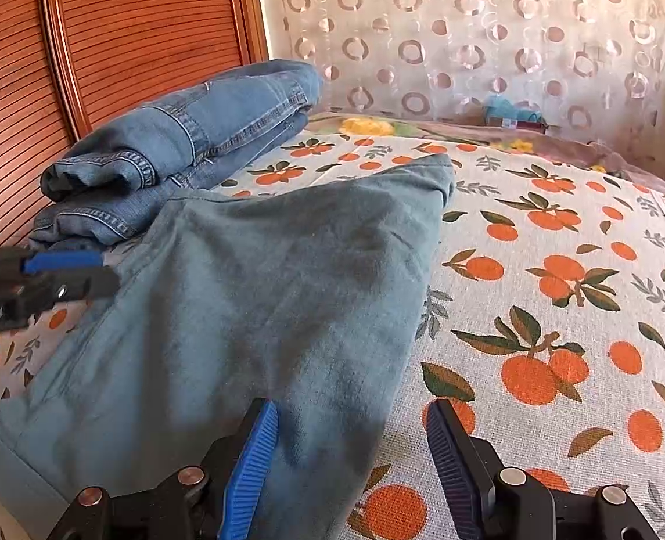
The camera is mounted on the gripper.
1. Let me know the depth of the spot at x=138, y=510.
5.9 centimetres
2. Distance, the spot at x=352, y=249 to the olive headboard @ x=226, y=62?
not in this picture
